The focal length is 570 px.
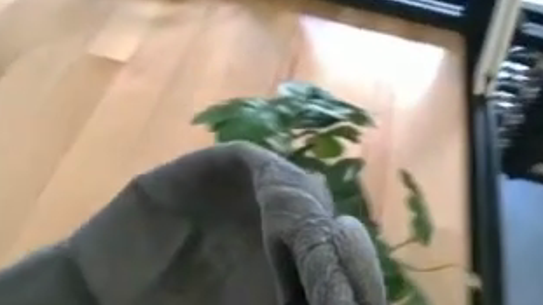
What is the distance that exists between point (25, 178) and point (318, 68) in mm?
324

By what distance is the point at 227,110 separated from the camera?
34.4 cm

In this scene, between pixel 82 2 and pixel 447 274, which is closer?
pixel 447 274

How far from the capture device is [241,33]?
2.114 feet

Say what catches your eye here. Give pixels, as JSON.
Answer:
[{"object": "cloth", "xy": [213, 272]}]

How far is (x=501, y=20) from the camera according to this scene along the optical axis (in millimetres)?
627

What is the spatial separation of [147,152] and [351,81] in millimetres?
243

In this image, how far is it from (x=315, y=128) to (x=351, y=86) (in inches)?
10.78

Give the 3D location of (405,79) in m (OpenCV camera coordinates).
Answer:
(0.148, -0.079, 0.641)

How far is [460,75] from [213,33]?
0.932 ft

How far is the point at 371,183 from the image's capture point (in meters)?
0.515

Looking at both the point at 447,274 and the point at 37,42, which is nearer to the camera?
the point at 447,274

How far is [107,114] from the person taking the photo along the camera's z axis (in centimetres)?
51.8

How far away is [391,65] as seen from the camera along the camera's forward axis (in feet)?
2.149

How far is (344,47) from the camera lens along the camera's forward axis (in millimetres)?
661

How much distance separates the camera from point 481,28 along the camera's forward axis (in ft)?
2.220

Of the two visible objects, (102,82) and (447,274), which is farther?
(102,82)

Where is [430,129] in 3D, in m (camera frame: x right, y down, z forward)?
(0.162, -0.022, 0.587)
